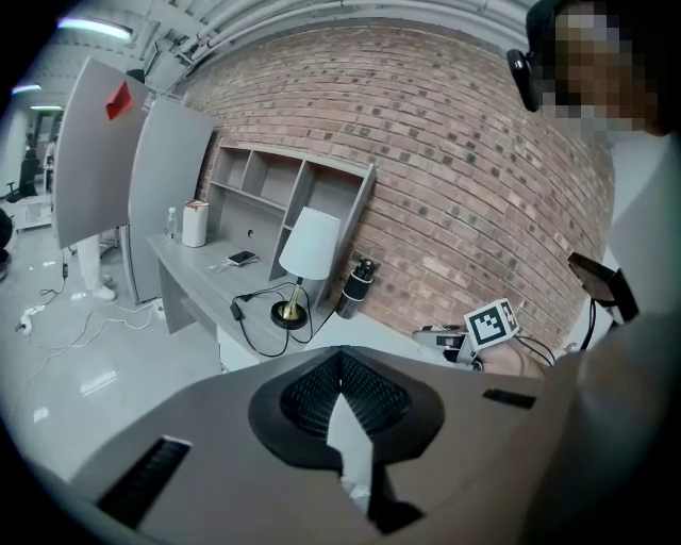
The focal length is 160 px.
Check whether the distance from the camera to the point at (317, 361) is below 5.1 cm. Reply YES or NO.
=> NO
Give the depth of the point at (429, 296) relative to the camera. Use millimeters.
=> roughly 624 mm
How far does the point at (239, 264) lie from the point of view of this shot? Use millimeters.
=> roughly 718 mm
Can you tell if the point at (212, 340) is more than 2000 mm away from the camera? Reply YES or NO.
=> NO
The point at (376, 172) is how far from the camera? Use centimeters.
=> roughly 57.0 cm
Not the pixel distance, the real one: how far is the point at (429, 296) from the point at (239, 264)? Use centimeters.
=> roughly 88.4 cm
